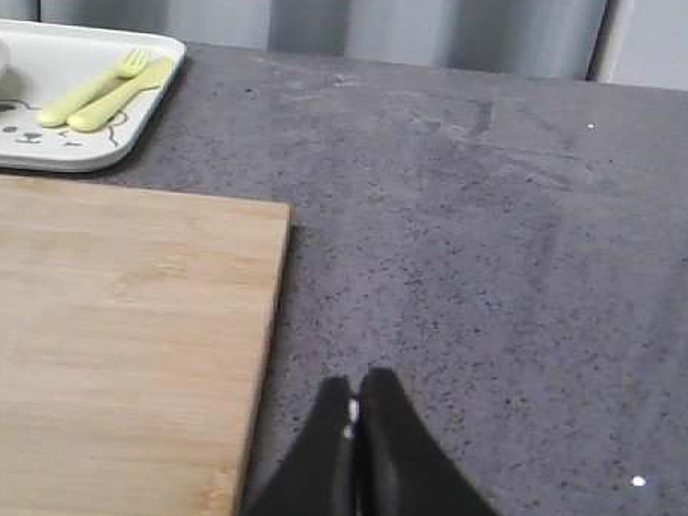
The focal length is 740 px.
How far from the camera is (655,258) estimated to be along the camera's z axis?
17.62 inches

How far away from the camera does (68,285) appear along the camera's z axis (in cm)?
34.3

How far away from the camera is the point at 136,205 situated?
1.338ft

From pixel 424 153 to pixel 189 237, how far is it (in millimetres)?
224

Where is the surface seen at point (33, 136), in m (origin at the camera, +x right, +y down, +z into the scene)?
(-0.208, -0.082, 0.502)

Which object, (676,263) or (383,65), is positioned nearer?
(676,263)

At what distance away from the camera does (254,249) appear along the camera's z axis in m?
0.382

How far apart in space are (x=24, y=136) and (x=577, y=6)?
0.515 metres

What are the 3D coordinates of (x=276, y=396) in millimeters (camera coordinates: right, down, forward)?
(-28, 58, 319)

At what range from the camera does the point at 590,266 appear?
0.434 metres

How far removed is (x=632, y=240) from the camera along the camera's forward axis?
18.31 inches

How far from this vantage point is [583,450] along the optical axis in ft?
1.018

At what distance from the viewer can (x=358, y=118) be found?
1.952ft

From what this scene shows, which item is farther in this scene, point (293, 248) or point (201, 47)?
point (201, 47)

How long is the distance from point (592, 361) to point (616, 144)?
0.294m

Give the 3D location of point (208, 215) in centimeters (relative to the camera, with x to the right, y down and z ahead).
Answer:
(-7.4, -2.4, 40.8)

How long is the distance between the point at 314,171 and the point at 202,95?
155 millimetres

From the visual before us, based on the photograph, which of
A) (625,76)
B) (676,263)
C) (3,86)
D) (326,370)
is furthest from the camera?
(625,76)

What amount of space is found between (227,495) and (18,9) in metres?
0.623

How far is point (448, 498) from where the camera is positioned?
8.0 centimetres

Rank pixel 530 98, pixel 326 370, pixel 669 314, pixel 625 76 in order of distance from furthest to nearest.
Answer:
1. pixel 625 76
2. pixel 530 98
3. pixel 669 314
4. pixel 326 370

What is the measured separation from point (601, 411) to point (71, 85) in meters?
0.460

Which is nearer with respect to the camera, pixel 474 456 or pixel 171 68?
pixel 474 456
